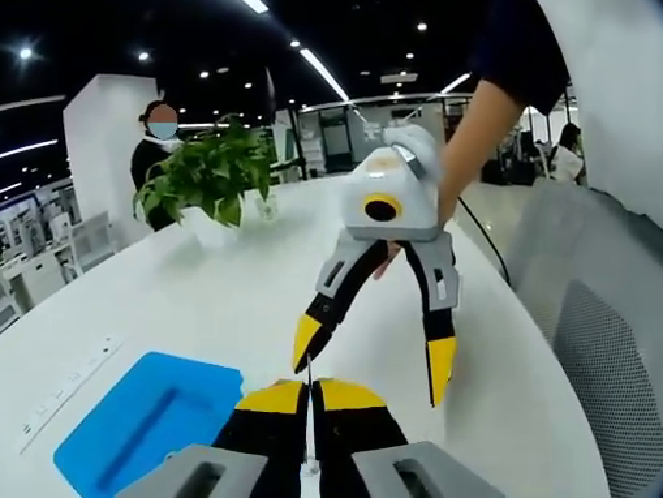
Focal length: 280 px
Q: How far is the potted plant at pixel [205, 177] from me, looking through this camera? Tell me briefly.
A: About 0.574 meters from the camera.
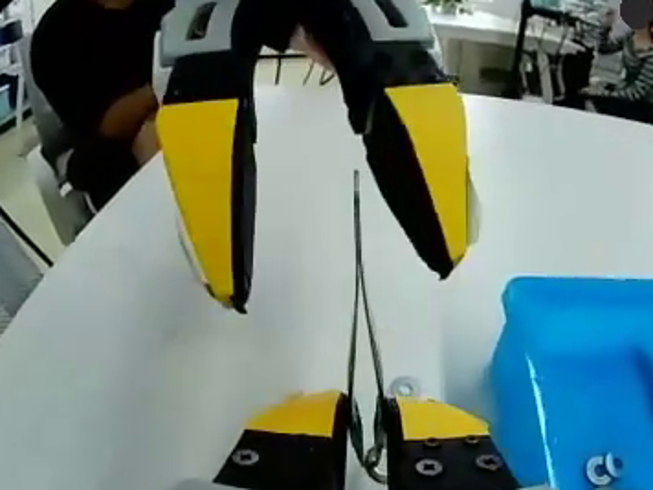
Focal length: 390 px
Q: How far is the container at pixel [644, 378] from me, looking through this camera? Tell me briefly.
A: About 0.154 meters from the camera.
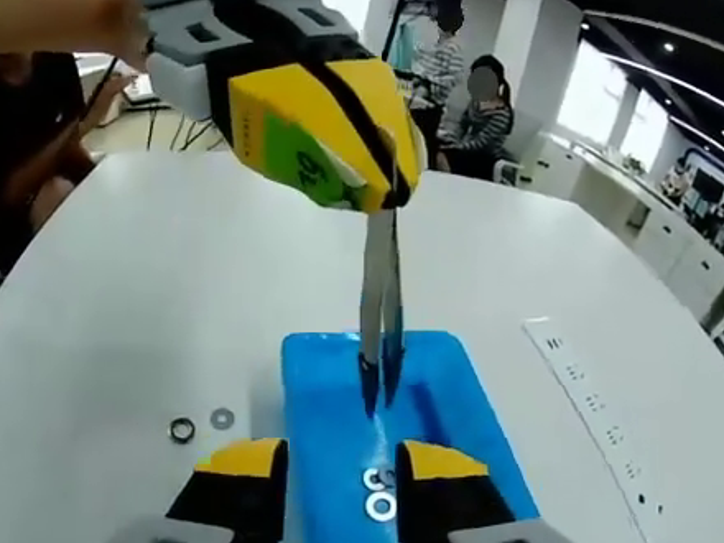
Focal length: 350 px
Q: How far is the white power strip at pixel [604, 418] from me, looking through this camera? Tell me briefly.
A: About 0.257 meters from the camera.
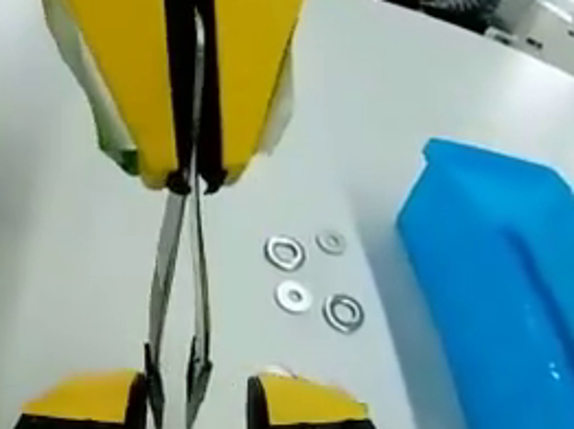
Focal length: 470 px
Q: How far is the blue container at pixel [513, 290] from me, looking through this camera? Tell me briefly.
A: About 0.169 meters from the camera.
